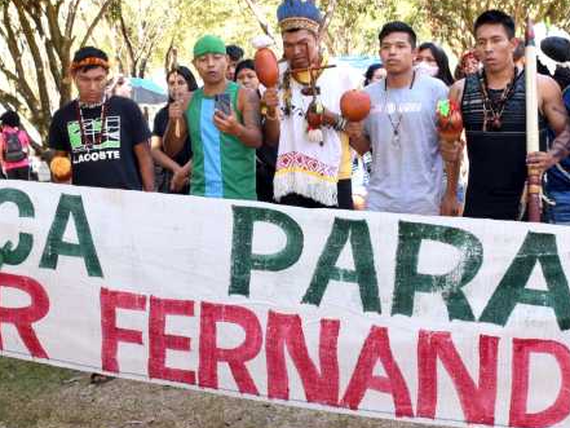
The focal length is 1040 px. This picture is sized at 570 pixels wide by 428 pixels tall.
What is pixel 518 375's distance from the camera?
4150mm

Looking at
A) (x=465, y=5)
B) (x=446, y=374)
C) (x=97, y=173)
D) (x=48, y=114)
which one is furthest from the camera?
(x=465, y=5)

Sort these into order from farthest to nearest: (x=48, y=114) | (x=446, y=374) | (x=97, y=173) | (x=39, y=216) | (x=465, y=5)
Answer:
(x=465, y=5) > (x=48, y=114) > (x=97, y=173) > (x=39, y=216) > (x=446, y=374)

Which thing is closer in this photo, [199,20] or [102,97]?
[102,97]

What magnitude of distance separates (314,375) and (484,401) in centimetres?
71

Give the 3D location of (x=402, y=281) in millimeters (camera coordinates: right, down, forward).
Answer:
(486, 278, 4296)

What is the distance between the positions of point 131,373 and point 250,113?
1659mm

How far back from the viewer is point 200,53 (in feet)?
20.3

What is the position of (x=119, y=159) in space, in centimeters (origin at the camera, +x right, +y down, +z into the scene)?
(-97, -32, 608)

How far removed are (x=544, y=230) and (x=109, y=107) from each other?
2.99 metres

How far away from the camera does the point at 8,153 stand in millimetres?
14274

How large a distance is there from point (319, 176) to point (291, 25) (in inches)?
30.7

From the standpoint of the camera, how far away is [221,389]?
460cm

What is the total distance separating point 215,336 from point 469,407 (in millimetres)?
1147

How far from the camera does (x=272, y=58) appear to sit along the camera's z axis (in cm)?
513

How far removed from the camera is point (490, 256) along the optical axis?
13.7ft

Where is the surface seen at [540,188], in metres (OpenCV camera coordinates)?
(1.15, -0.12, 4.69)

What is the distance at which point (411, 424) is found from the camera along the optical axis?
5365mm

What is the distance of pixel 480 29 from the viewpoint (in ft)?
16.7

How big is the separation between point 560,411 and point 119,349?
6.50 ft

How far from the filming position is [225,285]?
4.59 metres

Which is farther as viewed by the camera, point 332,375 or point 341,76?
point 341,76

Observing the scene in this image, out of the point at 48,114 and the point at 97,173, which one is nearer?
the point at 97,173
